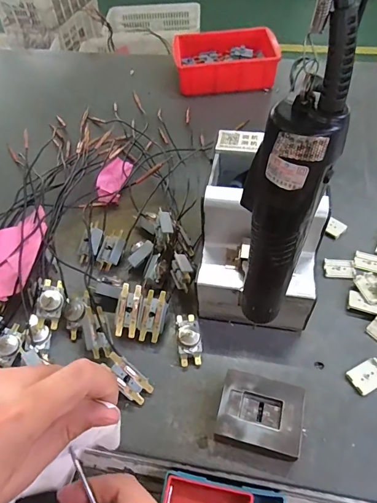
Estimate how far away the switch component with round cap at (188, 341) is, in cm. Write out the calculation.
Opposite edges: (190, 314), (195, 366)
Physical span ≈ 6.0 cm
Span in pixels = √((195 − 190)² + (366 − 314)²) = 52 px
Focal length ≈ 370 px
Distance from the camera = focal length × physical span / span in pixels = 370 × 6.0 / 52 = 42.7 cm
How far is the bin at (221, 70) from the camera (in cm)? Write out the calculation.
Opposite edges: (175, 65), (281, 56)
Physical span ≈ 21.6 cm
Span in pixels = √((281 − 175)² + (65 − 56)²) = 106 px
Distance from the camera = focal length × physical span / span in pixels = 370 × 21.6 / 106 = 75.4 cm
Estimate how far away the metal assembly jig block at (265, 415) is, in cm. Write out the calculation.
Opposite edges: (219, 404), (302, 425)
Physical span ≈ 8.7 cm
Span in pixels = √((302 − 219)² + (425 − 404)²) = 86 px
Distance from the camera = focal length × physical span / span in pixels = 370 × 8.7 / 86 = 37.4 cm
